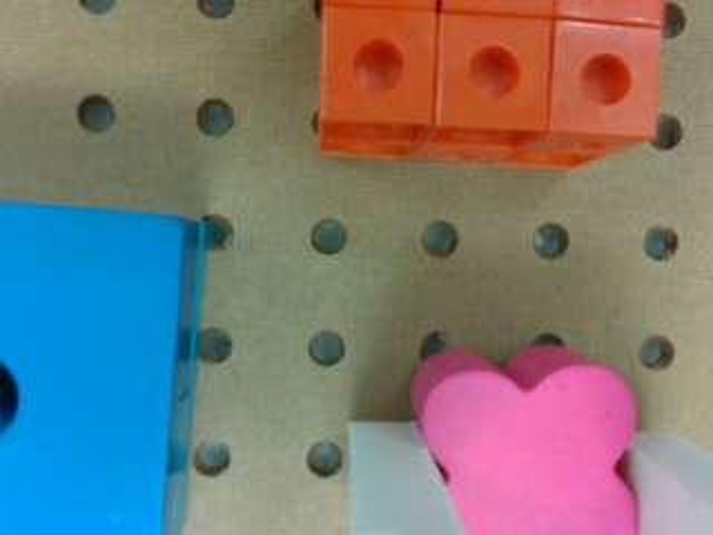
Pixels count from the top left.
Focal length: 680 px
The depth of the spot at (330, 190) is 150 mm.
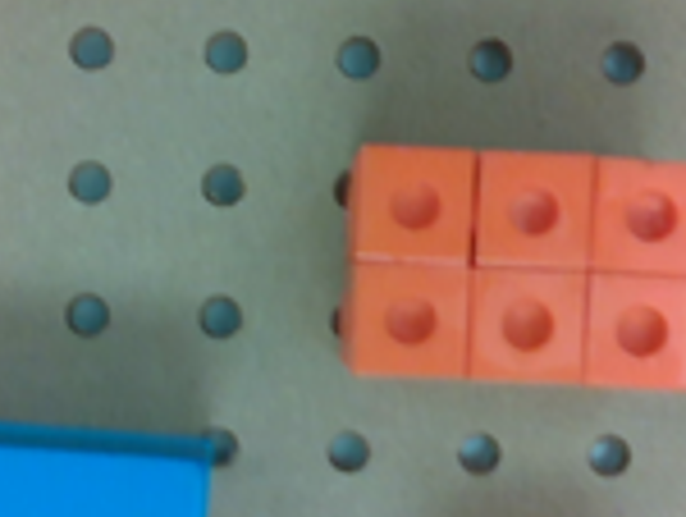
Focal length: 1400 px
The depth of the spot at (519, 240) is 227 mm.
